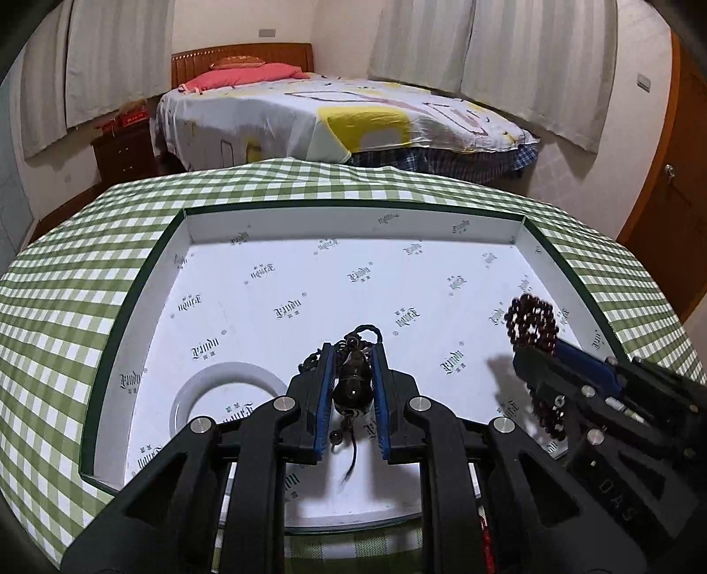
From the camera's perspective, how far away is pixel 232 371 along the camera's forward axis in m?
0.13

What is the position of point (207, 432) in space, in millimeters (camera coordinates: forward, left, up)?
(61, 42, -42)

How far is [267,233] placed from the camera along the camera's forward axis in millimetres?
219

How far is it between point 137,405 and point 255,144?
1.868ft

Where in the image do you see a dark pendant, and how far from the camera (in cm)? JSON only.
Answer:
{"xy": [352, 389], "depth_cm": 10.9}

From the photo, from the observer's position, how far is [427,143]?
0.56 metres

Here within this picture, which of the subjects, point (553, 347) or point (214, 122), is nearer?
point (553, 347)

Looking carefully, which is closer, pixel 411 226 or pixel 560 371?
pixel 560 371

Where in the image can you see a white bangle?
(226,389)

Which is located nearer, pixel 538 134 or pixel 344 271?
pixel 344 271

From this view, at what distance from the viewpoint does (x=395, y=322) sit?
0.17 metres

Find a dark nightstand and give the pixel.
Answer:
(124, 150)

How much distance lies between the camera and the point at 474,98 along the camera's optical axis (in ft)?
4.08

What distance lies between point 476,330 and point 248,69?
2.16 metres

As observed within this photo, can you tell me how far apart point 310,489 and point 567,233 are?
44.1 cm

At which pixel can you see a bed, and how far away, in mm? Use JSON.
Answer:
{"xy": [336, 119], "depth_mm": 388}

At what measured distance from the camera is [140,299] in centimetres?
13.2

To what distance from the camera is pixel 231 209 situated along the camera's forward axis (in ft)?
0.66

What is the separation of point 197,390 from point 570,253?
0.41 m

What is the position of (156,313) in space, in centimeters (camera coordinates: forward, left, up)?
(15.0, 13.5, -2.0)

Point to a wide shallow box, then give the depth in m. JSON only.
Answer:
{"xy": [133, 309], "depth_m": 0.124}

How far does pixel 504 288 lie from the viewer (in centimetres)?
20.6
